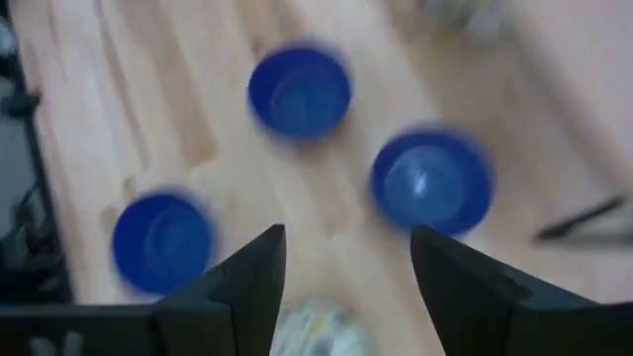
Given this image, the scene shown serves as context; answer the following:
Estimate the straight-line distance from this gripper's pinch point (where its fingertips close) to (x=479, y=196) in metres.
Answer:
0.256

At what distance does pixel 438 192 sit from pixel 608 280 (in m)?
0.183

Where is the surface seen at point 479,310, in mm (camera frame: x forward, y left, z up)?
(68, -35, -28)

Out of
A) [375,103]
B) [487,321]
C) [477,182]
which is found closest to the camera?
[487,321]

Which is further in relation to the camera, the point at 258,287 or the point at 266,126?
the point at 266,126

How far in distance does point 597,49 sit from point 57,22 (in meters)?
0.717

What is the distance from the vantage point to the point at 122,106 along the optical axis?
1.424 feet

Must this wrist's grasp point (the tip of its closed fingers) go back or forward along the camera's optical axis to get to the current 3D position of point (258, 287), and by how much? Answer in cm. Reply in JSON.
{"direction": "back", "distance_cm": 3.6}

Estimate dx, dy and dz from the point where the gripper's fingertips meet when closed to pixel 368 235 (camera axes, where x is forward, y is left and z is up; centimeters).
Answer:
(25.0, -4.6, -4.5)

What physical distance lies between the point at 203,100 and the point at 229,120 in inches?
1.90

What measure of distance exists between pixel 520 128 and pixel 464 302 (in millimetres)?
351

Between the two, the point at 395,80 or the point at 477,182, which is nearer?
the point at 477,182

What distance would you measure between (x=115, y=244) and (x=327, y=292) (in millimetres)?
251

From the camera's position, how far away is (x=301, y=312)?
1.163 feet

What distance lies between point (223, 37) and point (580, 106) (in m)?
0.438

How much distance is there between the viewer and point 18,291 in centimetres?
38.6

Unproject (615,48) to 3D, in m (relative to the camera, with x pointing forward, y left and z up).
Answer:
(0.354, -0.331, 0.145)

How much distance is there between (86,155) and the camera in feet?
1.406

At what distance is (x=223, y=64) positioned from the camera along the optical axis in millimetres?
423

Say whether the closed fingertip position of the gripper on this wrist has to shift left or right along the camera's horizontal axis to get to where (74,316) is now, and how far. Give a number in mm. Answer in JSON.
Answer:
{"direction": "left", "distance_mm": 38}

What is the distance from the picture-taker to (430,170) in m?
0.355

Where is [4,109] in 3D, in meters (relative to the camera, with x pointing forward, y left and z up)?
(0.452, 0.444, 0.099)

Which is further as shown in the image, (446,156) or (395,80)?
(395,80)

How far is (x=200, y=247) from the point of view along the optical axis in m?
0.382

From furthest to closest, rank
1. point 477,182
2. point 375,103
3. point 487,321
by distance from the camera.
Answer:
point 375,103
point 477,182
point 487,321

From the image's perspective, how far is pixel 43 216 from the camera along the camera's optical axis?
0.418m

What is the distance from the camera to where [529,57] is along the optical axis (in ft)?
1.203
